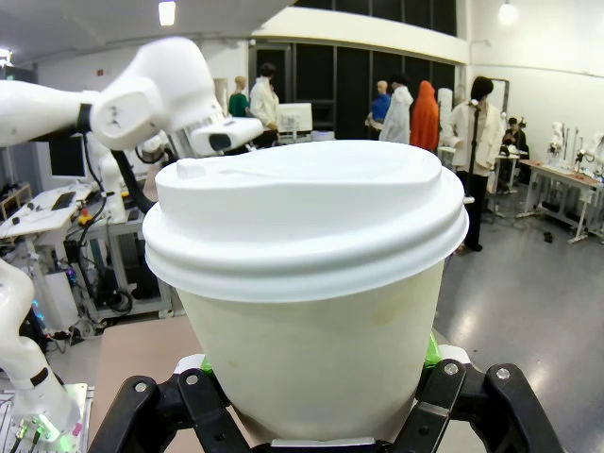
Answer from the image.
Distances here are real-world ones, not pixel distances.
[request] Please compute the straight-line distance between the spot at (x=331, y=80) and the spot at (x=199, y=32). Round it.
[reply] Around 9 feet, point to point.
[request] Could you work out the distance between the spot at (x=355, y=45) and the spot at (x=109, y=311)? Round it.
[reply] Around 21 feet, point to point.
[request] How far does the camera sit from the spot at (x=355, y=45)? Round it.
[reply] The spot at (x=355, y=45) sits about 20 feet away.
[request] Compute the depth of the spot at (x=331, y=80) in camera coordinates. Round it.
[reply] It's roughly 21 feet from the lens.
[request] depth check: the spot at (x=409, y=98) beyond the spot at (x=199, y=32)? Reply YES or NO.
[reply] NO
